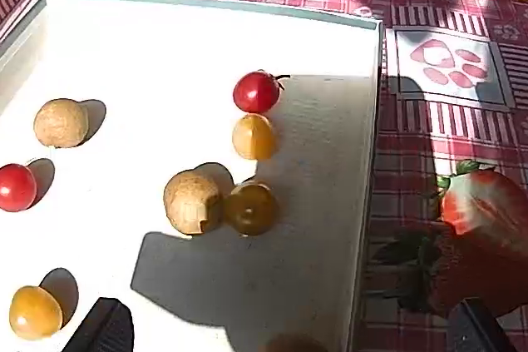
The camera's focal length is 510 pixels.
i wonder if the brown round fruit seen at (194, 202) is wider than 1 cm
Answer in JSON.
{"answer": true}
the depth at the brown round fruit seen at (194, 202)? I need it in centimeters. Answer in JSON.
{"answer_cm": 19.9}
